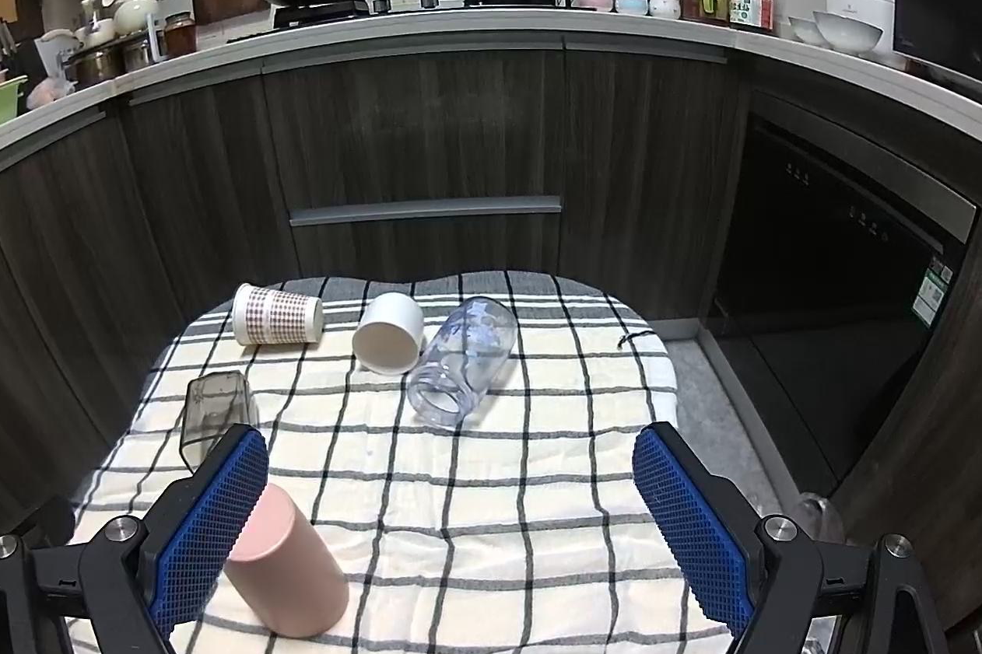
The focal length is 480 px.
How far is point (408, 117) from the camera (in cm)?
89.1
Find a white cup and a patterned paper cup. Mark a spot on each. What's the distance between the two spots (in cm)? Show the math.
White cup: pixel (388, 335), depth ≈ 46.3 cm
Patterned paper cup: pixel (263, 317), depth ≈ 50.2 cm
Offset in the image plane ≈ 14.8 cm
Depth offset = 50.2 - 46.3 = 3.9 cm
Straight-line distance = √(offset in the image plane² + depth offset²) = √(14.8² + 3.9²) = 15.3 cm
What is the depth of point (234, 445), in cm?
9.6
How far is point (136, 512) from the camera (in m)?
0.332
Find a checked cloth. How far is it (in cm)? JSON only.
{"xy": [522, 623], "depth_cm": 26.4}
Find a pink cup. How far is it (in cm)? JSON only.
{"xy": [280, 566], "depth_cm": 22.1}
